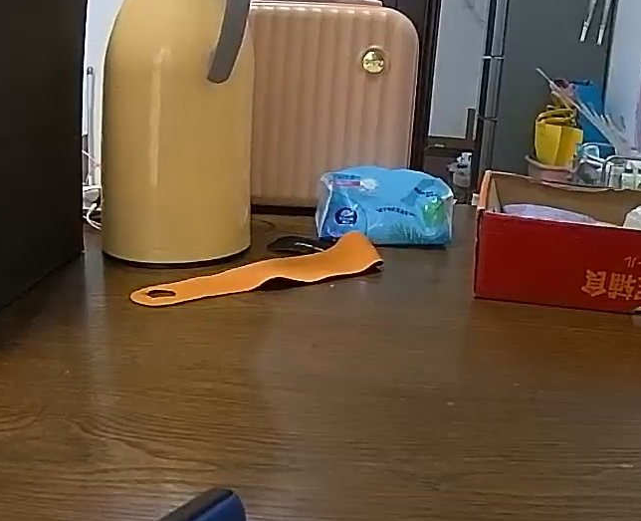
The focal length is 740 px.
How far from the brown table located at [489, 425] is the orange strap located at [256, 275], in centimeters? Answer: approx. 28.3 centimeters
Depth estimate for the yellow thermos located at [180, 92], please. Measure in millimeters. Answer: approx. 600 millimeters
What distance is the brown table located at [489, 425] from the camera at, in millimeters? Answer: approx. 380 millimeters
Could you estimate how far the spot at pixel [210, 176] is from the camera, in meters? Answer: approx. 0.634 meters
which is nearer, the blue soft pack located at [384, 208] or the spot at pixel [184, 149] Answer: the spot at pixel [184, 149]
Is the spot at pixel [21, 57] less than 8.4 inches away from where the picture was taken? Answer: no
